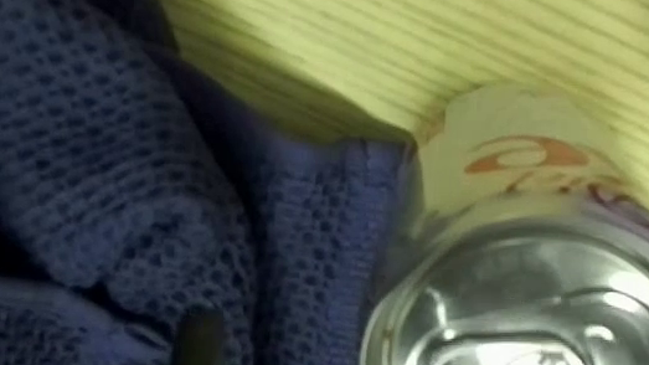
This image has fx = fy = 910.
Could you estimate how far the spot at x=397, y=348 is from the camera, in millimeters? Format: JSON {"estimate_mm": 144}
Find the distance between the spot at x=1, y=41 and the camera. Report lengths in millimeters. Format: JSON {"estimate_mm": 200}
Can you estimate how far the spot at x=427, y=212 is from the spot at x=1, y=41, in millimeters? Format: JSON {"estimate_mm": 104}
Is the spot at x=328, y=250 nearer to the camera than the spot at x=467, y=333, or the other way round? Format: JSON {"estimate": "spot at x=467, y=333"}
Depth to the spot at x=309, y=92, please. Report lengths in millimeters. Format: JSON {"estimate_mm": 233}
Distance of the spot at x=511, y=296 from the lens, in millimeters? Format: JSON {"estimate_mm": 140}
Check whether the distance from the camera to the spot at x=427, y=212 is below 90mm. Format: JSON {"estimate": false}
